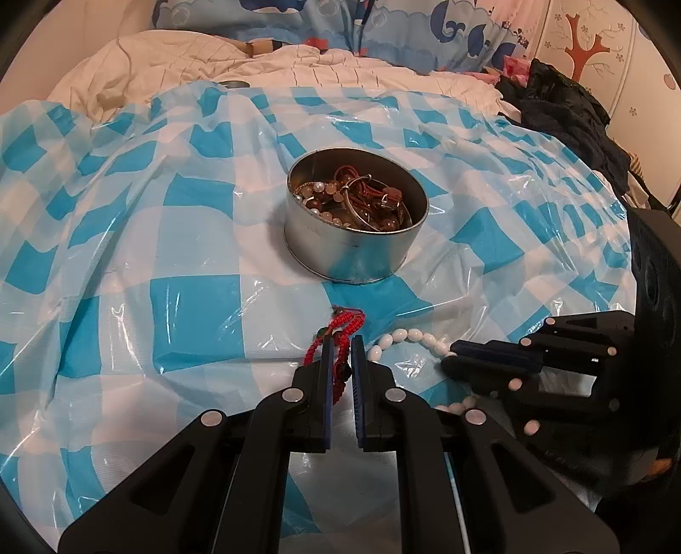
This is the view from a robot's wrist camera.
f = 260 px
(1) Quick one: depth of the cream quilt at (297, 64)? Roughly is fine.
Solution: 56 cm
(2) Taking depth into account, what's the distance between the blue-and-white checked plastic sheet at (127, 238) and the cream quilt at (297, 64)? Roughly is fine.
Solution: 72 cm
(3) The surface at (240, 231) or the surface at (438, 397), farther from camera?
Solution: the surface at (240, 231)
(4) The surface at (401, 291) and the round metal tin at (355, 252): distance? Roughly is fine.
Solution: 4 cm
